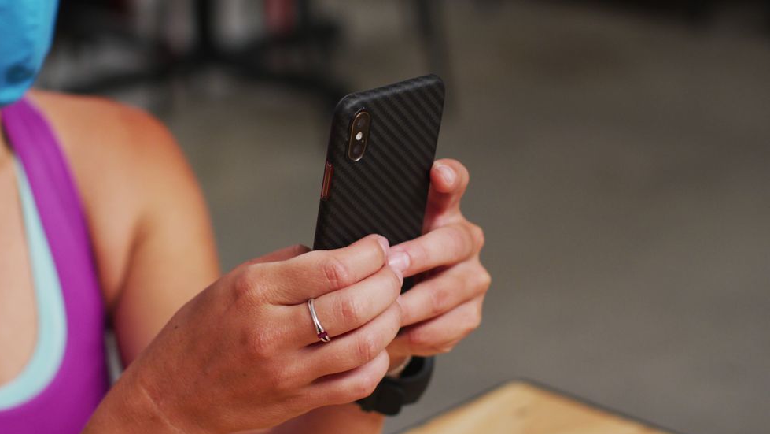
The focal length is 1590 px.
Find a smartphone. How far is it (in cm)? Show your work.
Location: (379, 163)
Edge pixels: (347, 245), (415, 78)
Size in pixels = √((415 - 347)² + (245 - 78)²) = 180 px
Real size ≈ 10.1 cm
Distance from the camera = focal length · real size / size in pixels = 1590 · 10.1 / 180 = 89.2 cm
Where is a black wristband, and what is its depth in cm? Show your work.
Location: (399, 387)
Edge pixels: (363, 410), (432, 365)
Size in pixels = √((432 - 363)² + (410 - 365)²) = 82 px
Real size ≈ 5.1 cm
Distance from the camera = focal length · real size / size in pixels = 1590 · 5.1 / 82 = 98.9 cm
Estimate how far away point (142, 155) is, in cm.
116.1
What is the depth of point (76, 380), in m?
1.068
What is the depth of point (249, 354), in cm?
82.4
